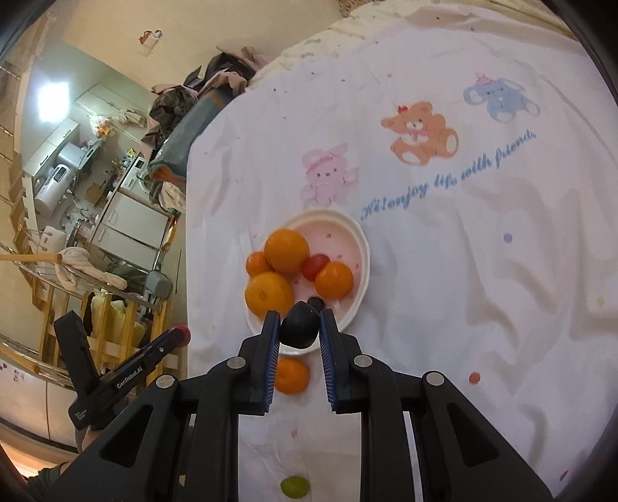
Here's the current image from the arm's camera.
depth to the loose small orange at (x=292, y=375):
0.242 m
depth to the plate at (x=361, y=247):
0.265 m
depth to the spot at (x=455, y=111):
0.244 m
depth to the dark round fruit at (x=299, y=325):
0.115 m
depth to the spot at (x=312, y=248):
0.339 m
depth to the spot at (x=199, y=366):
0.350 m
